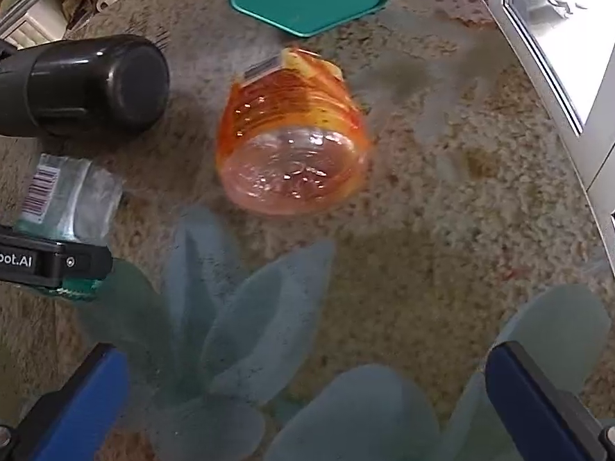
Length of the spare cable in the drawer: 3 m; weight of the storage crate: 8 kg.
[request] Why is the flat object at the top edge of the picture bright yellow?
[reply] It isn't yellow; it's green.
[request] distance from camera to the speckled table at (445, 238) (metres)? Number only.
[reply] 0.189
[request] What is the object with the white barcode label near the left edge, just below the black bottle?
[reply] It is a clear plastic bottle or container, partly hidden by a black gripper part.
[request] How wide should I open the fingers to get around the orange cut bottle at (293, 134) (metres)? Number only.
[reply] 0.065
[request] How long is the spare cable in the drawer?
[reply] The spare cable in the drawer is 3 m long.
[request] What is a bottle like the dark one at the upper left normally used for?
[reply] Holding liquids
